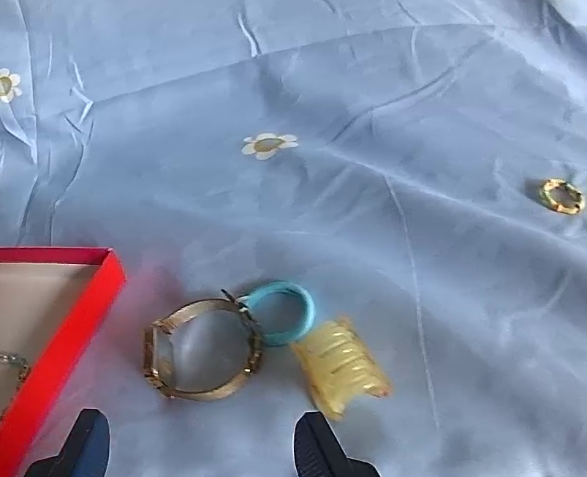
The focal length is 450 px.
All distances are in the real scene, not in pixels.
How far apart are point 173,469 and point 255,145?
0.260m

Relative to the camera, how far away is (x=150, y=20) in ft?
1.375

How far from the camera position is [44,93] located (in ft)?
1.395

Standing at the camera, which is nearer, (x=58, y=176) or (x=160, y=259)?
(x=160, y=259)

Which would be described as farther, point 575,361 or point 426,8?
point 426,8

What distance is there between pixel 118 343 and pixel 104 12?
373 millimetres

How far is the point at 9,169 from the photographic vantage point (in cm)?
43.7

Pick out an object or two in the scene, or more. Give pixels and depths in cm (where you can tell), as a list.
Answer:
- blue hair ring (283, 312)
- watch (204, 351): 22.2 cm

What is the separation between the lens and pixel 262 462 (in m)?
0.169

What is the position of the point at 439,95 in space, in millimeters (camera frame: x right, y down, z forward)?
(125, -120, 350)

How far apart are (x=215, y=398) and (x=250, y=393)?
0.67 inches

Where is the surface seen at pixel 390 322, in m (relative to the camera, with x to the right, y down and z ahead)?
(0.046, 0.037, 0.203)

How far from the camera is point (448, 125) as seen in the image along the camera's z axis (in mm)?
327

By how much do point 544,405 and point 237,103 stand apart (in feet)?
1.137

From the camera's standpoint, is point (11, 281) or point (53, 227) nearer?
point (11, 281)

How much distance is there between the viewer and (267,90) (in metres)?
0.396

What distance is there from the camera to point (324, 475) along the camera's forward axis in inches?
3.46

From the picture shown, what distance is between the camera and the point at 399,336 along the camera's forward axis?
19.7cm
